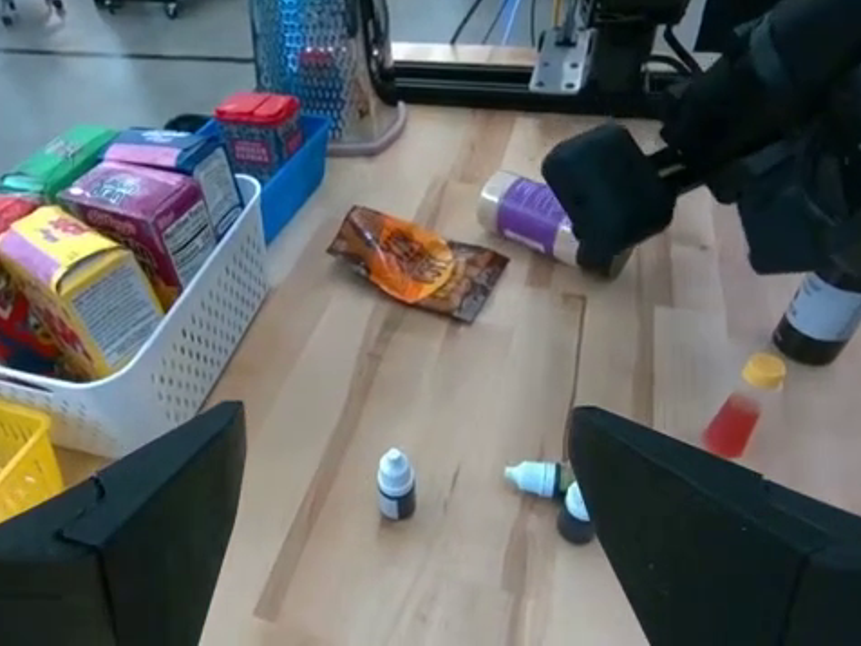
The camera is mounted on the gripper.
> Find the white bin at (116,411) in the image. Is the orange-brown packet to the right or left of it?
right
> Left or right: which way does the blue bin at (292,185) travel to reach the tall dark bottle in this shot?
right
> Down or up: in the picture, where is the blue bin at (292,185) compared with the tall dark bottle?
up
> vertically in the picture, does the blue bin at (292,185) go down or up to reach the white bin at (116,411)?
down
